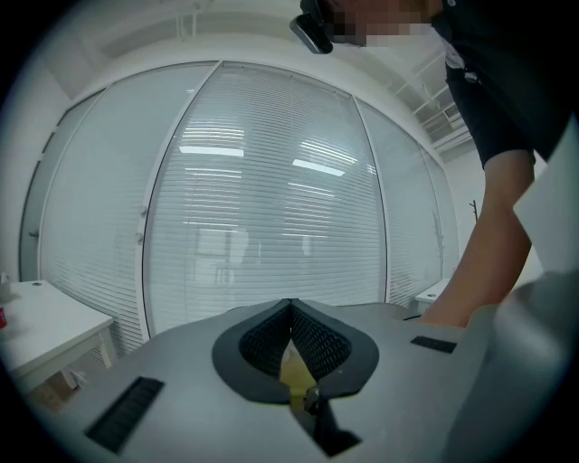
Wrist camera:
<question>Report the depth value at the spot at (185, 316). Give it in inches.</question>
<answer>14.6</answer>
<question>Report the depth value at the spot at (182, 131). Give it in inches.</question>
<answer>16.6</answer>
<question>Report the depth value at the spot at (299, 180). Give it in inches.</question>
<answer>21.6</answer>
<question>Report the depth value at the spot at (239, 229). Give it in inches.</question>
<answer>18.2</answer>
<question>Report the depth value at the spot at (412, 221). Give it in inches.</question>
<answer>30.0</answer>
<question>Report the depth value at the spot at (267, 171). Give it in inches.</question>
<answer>20.2</answer>
